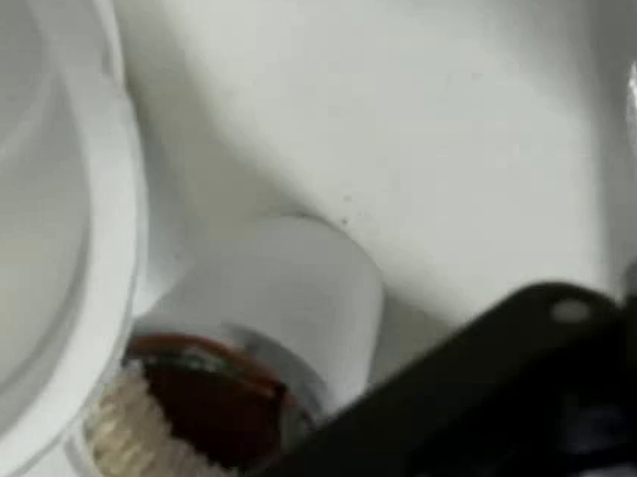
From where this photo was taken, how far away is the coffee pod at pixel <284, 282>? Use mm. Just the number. 190
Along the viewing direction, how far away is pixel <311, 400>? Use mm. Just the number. 177
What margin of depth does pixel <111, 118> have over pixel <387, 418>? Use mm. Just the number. 46
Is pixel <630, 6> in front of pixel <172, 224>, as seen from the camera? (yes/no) Yes.
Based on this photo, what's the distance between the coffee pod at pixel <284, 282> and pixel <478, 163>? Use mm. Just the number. 40
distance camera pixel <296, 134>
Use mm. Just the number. 207
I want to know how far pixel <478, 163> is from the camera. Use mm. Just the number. 198
